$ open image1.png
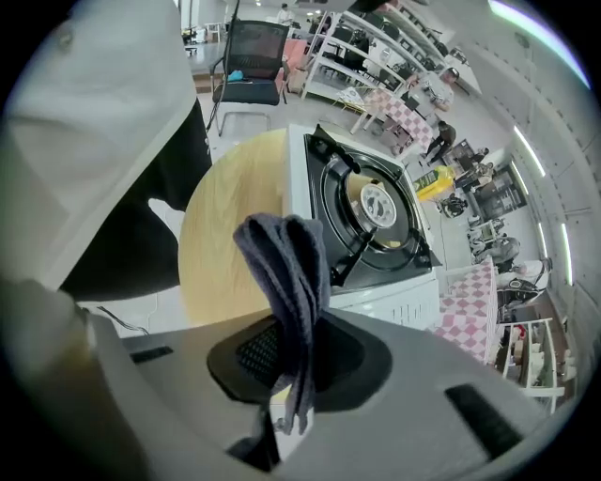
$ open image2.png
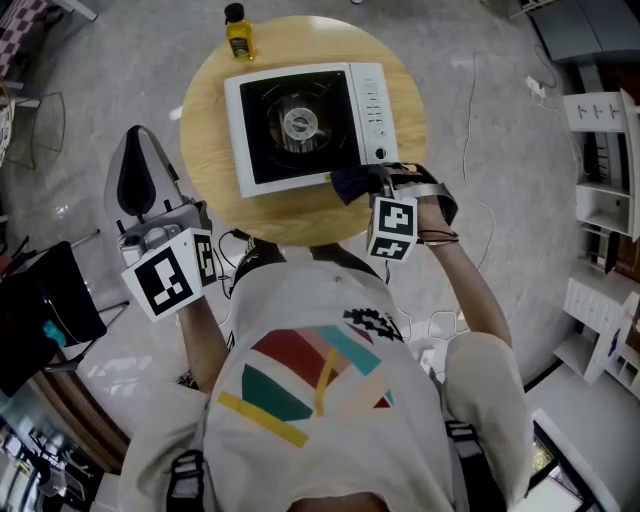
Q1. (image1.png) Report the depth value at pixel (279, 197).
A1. 22.6cm

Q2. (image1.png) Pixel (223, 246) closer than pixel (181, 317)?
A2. yes

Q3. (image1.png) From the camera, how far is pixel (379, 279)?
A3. 15.1cm

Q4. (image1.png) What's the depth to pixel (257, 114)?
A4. 127.7cm

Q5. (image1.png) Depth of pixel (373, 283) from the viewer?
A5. 14.7cm

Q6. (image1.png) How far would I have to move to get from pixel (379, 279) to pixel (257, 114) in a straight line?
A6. 191.6cm

